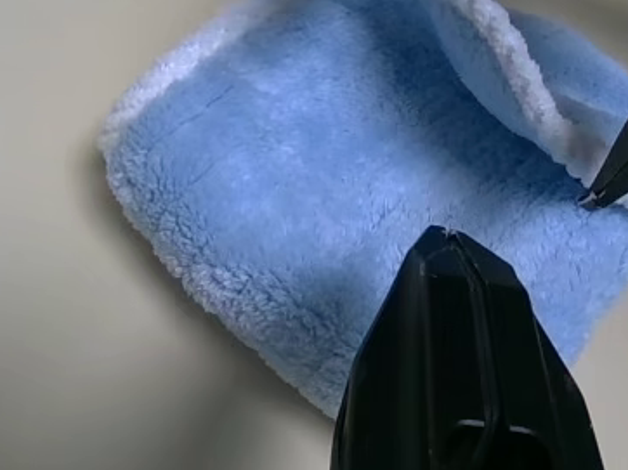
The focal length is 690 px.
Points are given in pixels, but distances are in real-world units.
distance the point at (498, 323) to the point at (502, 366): 9 millimetres.
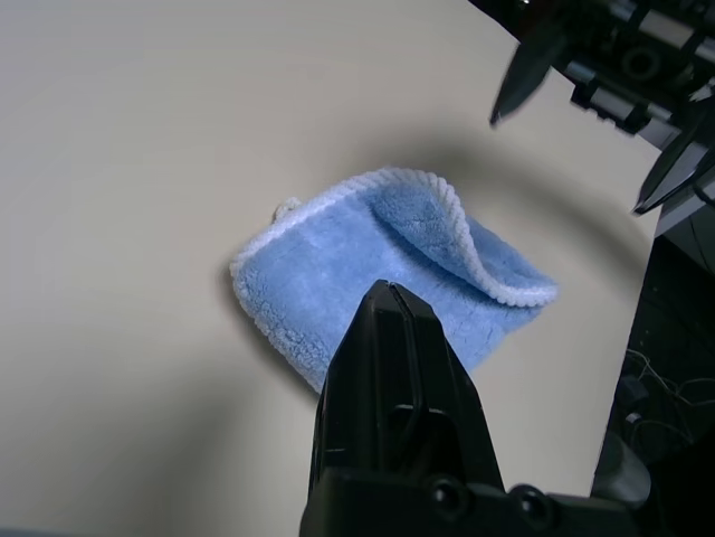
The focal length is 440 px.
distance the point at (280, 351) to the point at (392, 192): 116 millimetres.
